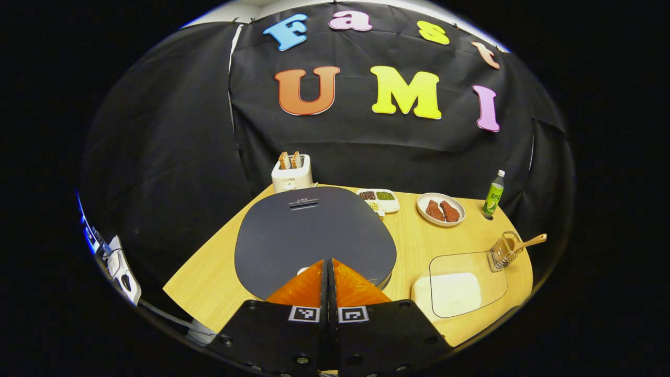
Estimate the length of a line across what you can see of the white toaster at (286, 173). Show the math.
Real span ≈ 13.9 cm
Edge pixels: (271, 176), (311, 169)
Apparent span = √((311 - 271)² + (176 - 169)²) = 41 px
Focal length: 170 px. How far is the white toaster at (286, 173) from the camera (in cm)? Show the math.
Depth = focal length · real span / apparent span = 170 · 13.9 / 41 = 57.6 cm
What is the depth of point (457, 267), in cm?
27.4
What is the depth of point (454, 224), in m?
0.456
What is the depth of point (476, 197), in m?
0.788
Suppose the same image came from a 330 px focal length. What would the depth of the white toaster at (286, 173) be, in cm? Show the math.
Depth = focal length · real span / apparent span = 330 · 13.9 / 41 = 111.9 cm
